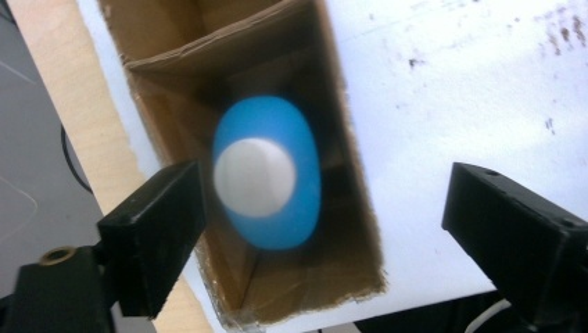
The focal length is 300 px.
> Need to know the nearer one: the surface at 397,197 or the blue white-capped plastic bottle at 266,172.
blue white-capped plastic bottle at 266,172
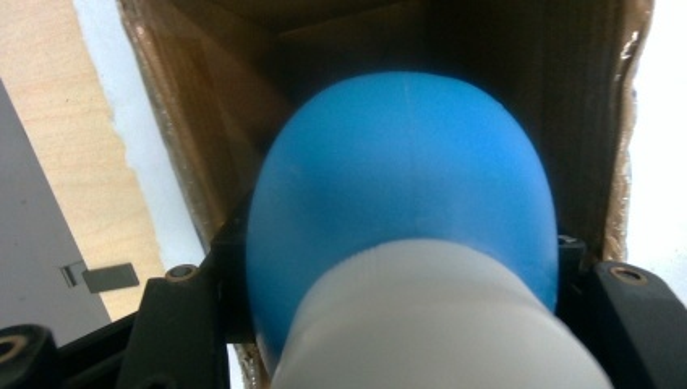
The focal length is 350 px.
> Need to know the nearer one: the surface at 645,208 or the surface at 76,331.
surface at 645,208
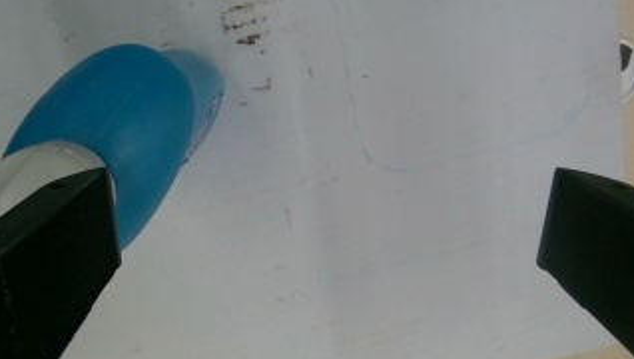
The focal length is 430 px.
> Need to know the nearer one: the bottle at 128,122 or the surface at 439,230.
bottle at 128,122
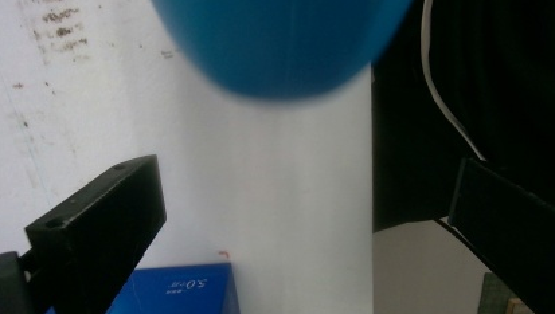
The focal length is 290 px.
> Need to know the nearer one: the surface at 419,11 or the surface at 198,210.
surface at 198,210
